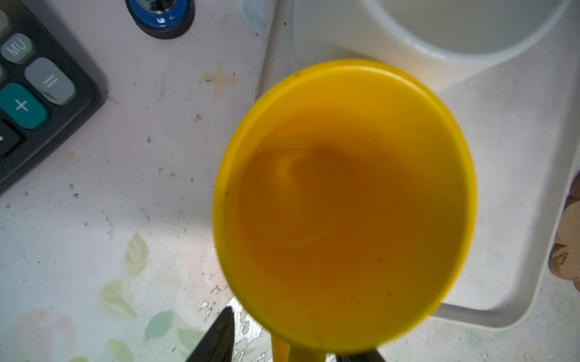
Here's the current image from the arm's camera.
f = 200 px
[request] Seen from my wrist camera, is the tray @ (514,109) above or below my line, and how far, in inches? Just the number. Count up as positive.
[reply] 2.9
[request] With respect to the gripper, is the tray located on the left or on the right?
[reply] right
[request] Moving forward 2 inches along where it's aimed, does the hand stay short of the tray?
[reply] Yes
